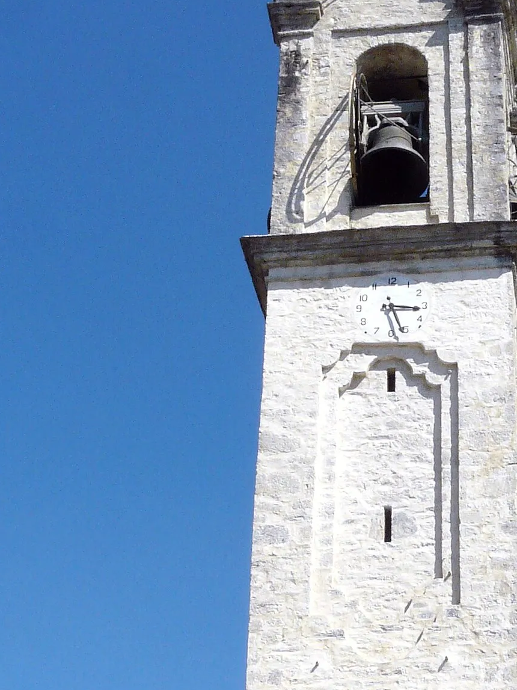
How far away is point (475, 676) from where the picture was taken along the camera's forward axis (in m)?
16.4

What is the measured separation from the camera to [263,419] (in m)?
18.6

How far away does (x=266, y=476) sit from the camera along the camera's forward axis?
18.1 metres

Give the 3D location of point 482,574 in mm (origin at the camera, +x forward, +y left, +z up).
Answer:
(17103, -2362, -2418)

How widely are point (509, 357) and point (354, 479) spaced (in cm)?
233

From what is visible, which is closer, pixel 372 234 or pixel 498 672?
pixel 498 672

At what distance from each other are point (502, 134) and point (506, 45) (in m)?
1.72

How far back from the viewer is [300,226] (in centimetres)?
1999

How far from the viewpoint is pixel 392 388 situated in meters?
18.7

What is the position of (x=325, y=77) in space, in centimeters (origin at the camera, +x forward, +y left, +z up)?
(2142, -88, 347)

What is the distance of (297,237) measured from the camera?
19.6 metres

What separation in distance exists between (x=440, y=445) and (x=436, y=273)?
232 cm

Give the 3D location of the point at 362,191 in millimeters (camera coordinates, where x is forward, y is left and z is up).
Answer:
(21310, -1352, 1992)

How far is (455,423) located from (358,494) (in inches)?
53.8

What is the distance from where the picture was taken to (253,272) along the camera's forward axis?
19942 millimetres

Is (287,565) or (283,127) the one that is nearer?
(287,565)

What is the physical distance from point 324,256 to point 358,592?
14.4ft

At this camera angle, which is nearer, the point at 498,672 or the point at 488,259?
the point at 498,672

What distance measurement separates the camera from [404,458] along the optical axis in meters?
18.2

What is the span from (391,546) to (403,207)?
4673mm

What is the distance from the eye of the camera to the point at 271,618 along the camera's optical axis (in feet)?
56.0
